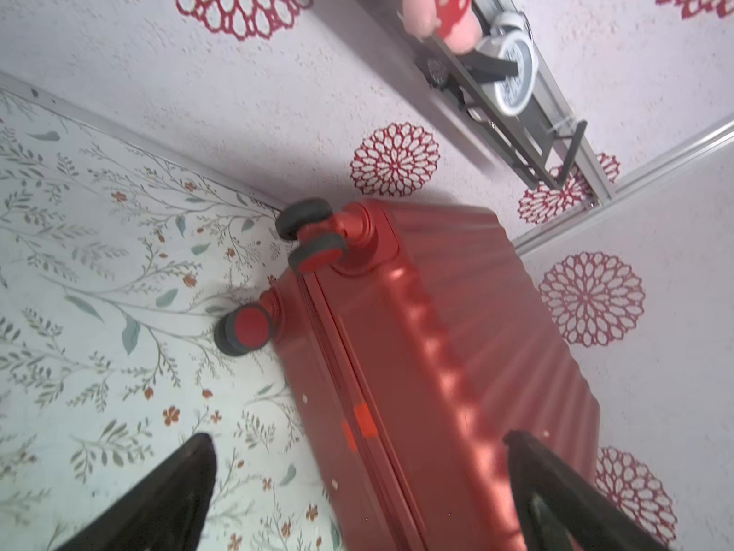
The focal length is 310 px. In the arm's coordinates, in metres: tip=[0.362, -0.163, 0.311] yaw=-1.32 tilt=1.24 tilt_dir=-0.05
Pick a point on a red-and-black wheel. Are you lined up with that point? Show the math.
Red-and-black wheel: pixel (245, 328)
Going straight down, the gripper lands at: (150, 500)
Offset right in the image ≈ 0.028 m
Offset up in the image ≈ 0.149 m
Image right, in the arm's axes = (cos(yaw), sin(yaw)) = (cos(-1.32), sin(-1.32)) = (0.248, -0.969)
Image up, in the arm's axes = (-sin(yaw), cos(yaw)) = (0.969, 0.248)
Move = offset right · image right + offset up · image up = 0.028 · (0.248, -0.969) + 0.149 · (0.969, 0.248) = (0.151, 0.010) m
New position = tip + move = (0.362, -0.163) + (0.151, 0.010) = (0.513, -0.153) m
Distance to move = √(0.151² + 0.010²) = 0.151 m
Lined up (within 0.02 m)? 0.151 ≥ 0.02, so no
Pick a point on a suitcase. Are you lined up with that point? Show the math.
Suitcase: pixel (405, 317)
Going straight down, the gripper lands at: (150, 500)
Offset right in the image ≈ 0.106 m
Offset up in the image ≈ 0.116 m
Image right, in the arm's axes = (cos(yaw), sin(yaw)) = (cos(-1.32), sin(-1.32)) = (0.248, -0.969)
Image up, in the arm's axes = (-sin(yaw), cos(yaw)) = (0.969, 0.248)
Move = offset right · image right + offset up · image up = 0.106 · (0.248, -0.969) + 0.116 · (0.969, 0.248) = (0.139, -0.074) m
New position = tip + move = (0.362, -0.163) + (0.139, -0.074) = (0.501, -0.237) m
Distance to move = √(0.139² + (-0.074)²) = 0.157 m
Lined up (within 0.02 m)? 0.157 ≥ 0.02, so no
